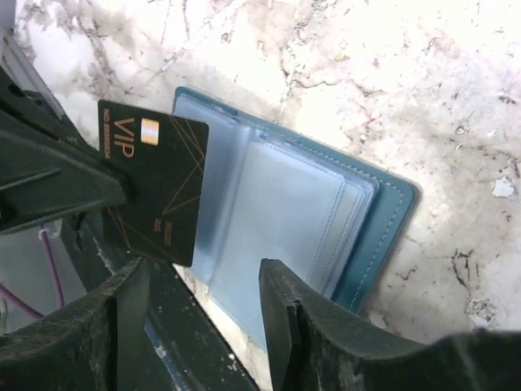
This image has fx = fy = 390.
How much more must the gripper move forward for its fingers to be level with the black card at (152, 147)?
Along the gripper's pointing direction, the black card at (152, 147) lies ahead of the fingertips by 0.060 meters.
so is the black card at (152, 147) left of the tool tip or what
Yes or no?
Yes
